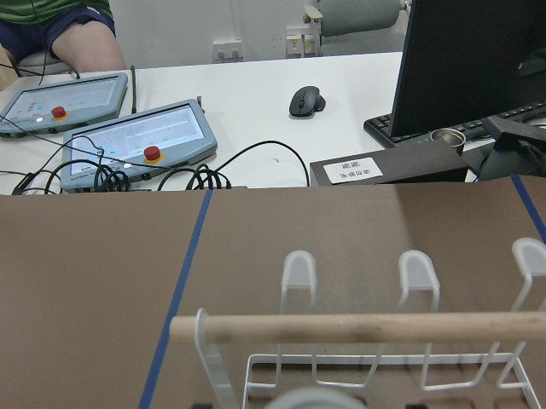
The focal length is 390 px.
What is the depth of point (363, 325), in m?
0.190
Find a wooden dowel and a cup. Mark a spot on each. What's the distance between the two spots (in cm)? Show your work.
Wooden dowel: pixel (446, 327), depth ≈ 18.4 cm
Cup: pixel (452, 136), depth ≈ 68.9 cm
Difference in the image plane ≈ 29.0 cm
Depth difference = 68.9 - 18.4 = 50.5 cm
Straight-line distance = √(difference in the image plane² + depth difference²) = √(29.0² + 50.5²) = 58.2 cm
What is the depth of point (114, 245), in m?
0.485
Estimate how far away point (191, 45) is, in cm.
234.2
